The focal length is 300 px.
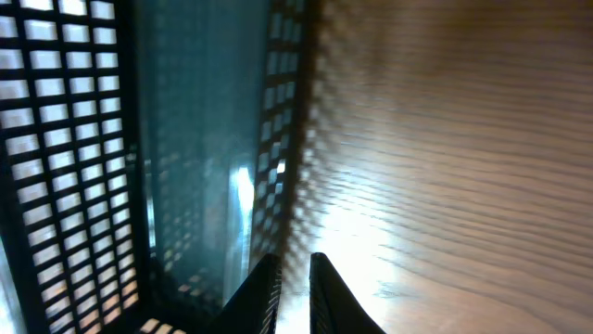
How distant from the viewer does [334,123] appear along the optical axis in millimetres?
159

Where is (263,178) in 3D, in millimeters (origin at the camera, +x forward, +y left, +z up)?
(166, 17, -7)

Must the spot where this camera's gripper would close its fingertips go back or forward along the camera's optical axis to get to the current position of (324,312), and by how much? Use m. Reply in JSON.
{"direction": "back", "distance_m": 0.025}

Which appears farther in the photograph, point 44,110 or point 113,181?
point 113,181

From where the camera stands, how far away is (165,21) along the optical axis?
169mm

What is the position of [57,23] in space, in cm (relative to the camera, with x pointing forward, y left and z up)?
(14.0, 11.1, 6.7)

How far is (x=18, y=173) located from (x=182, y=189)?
3.39 inches

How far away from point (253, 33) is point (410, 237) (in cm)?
13.8

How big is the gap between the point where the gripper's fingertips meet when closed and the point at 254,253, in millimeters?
92

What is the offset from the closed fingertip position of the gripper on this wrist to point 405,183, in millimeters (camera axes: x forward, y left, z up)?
(63, -59, 26)

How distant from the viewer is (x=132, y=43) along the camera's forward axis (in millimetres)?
177

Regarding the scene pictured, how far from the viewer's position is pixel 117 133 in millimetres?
183

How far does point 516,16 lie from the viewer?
0.401 ft

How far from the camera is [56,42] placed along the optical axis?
0.463 ft

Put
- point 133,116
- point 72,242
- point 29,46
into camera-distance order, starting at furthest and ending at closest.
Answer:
point 133,116, point 72,242, point 29,46

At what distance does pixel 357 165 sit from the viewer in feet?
0.53

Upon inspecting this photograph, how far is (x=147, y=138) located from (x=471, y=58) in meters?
0.19

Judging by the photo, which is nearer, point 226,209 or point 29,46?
point 29,46

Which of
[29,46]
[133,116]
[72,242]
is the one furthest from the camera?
[133,116]

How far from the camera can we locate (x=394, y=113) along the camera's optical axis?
14.9cm

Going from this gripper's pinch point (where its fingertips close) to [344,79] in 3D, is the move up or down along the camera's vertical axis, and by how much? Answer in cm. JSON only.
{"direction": "up", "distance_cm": 7.8}

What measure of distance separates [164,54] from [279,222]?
122 millimetres

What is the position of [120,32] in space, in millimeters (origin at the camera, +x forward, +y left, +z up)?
(170, 99, 76)

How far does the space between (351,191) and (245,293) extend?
0.359 ft

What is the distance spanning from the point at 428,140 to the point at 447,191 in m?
0.03

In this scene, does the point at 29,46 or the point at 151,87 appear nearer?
the point at 29,46

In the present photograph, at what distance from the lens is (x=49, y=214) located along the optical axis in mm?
156
